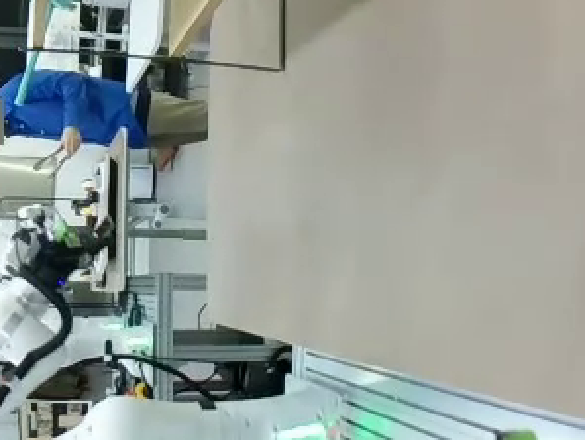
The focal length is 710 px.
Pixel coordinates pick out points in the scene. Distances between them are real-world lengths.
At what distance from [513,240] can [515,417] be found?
0.858 ft

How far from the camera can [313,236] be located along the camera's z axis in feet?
2.826

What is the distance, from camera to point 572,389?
436 millimetres

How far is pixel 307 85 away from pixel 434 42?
29.5 centimetres

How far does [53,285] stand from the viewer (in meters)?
1.215

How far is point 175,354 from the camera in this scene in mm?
2563

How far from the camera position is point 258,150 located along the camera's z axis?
1.063 m

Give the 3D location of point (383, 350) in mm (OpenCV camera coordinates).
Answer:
(90, 128, 686)

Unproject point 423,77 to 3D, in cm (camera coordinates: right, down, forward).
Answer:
(11.9, -13.0, 63.0)

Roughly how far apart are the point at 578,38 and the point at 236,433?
0.825m

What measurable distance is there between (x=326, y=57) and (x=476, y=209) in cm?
34.9

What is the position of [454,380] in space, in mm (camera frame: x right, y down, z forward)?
(136, 132, 569)

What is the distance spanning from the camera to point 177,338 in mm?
2660

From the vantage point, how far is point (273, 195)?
996mm

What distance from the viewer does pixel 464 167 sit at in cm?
56.7

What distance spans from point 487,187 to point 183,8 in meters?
0.482

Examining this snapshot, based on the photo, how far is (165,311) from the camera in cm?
252.0
